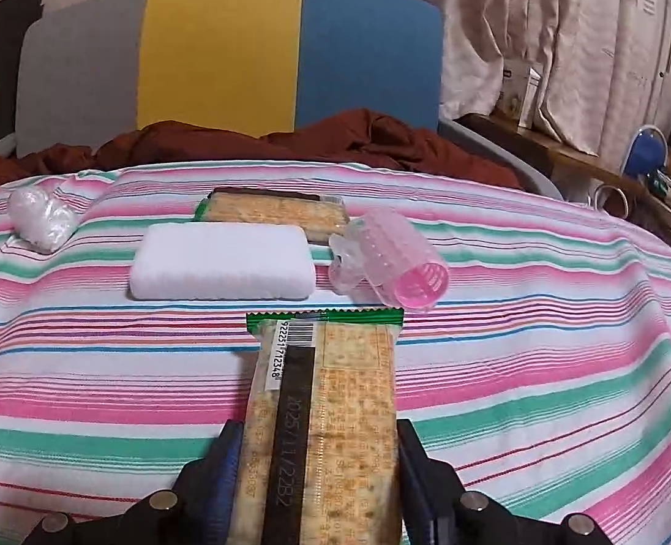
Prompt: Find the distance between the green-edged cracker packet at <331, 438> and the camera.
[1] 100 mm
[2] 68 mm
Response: [1]

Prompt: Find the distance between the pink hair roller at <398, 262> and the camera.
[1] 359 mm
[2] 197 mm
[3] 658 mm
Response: [2]

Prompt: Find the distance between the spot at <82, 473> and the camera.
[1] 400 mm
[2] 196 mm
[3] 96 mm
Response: [3]

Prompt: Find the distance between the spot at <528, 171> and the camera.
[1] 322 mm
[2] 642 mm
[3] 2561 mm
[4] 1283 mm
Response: [2]

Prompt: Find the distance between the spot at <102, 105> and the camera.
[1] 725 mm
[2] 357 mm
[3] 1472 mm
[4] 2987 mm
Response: [1]

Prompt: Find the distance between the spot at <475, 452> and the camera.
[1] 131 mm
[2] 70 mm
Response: [1]

